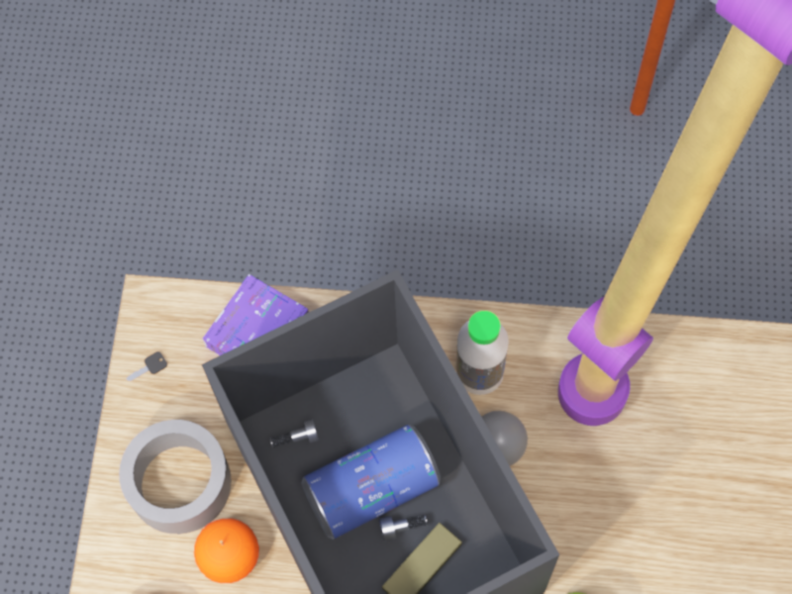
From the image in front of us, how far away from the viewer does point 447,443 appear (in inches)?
56.08

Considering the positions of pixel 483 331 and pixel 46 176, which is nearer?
pixel 483 331

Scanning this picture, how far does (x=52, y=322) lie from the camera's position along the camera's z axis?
97.58 inches

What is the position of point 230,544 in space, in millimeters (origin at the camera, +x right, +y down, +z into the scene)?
(-156, 233, 1335)

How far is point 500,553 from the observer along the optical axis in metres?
1.380

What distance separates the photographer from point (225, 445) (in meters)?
1.431

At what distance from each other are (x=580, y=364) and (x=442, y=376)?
0.145m

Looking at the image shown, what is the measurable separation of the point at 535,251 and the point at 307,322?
1.260 meters

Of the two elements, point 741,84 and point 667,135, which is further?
point 667,135

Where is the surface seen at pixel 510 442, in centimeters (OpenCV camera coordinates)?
(11.0, 14.0, 137.1)

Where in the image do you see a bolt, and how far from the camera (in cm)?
(297, 435), 141.3 cm

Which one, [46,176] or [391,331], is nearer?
[391,331]

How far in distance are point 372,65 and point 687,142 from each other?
1689 mm

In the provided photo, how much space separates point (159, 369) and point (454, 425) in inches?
12.51

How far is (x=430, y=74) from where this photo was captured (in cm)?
265.5

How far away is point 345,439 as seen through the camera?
1.428 m

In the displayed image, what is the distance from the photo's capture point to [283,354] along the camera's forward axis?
134.0 centimetres

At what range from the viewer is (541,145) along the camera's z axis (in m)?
2.593
